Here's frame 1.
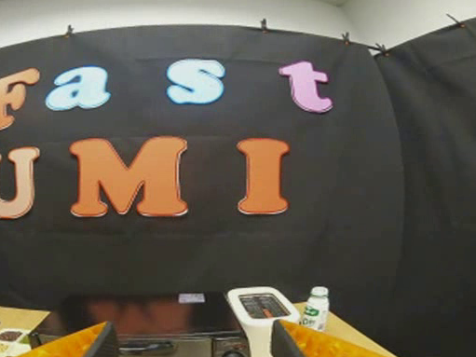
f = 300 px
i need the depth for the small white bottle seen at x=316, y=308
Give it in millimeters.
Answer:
569 mm
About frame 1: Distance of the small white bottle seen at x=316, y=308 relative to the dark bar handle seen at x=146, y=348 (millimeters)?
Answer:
362 mm
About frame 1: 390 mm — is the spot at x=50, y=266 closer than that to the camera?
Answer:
no
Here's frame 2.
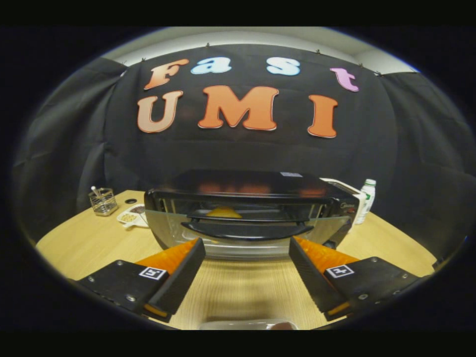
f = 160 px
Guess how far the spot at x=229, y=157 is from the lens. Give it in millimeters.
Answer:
801 mm
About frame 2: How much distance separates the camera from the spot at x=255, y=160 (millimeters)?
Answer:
793 mm
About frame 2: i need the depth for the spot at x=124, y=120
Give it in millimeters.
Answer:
777 mm
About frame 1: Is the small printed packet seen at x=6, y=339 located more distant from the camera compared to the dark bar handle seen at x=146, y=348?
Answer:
yes
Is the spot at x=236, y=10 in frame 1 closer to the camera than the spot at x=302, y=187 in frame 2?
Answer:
no
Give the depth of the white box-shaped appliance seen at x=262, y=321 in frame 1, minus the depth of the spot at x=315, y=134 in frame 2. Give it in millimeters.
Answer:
-179 mm
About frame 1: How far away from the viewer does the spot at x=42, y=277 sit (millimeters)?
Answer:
802 mm
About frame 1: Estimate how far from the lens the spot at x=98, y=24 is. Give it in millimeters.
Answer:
1179 mm
